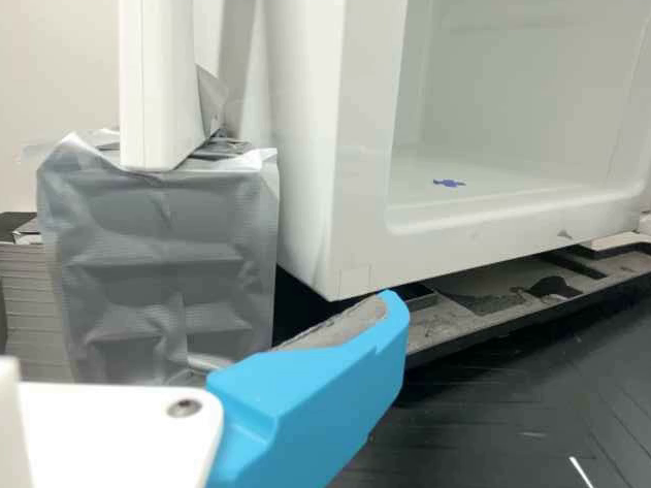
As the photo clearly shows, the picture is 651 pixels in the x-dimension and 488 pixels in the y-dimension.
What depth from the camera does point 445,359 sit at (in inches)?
9.88

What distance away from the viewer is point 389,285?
0.799 feet

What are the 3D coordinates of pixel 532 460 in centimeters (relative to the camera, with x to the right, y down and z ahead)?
(8.6, 9.0, 18.7)

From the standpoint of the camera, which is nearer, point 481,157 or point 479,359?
point 479,359

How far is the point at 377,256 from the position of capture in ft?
0.76

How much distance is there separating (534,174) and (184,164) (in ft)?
1.14

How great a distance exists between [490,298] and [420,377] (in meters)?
0.08

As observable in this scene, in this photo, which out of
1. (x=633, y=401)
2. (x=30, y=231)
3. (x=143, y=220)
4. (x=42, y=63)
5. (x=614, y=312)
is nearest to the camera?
(x=143, y=220)

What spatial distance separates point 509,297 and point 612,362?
6.3 centimetres

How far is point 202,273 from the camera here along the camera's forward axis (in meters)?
0.20

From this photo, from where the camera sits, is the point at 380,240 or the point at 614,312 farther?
the point at 614,312

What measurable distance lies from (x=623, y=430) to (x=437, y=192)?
0.589 ft

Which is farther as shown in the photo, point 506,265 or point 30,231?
point 30,231

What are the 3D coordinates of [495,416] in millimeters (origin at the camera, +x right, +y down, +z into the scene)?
(80, 81, 211)

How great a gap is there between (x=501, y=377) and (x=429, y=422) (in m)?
0.06

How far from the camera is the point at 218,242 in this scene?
197 mm

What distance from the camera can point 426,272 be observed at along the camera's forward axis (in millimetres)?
256

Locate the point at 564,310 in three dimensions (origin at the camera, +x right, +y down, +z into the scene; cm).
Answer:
(14.4, 4.0, 27.2)

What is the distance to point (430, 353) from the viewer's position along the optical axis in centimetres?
21.3

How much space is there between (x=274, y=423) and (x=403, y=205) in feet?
0.74

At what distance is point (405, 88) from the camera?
1.789 feet

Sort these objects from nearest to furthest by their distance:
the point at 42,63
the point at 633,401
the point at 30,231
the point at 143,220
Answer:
the point at 143,220, the point at 633,401, the point at 30,231, the point at 42,63

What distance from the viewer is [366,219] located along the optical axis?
22.2 cm
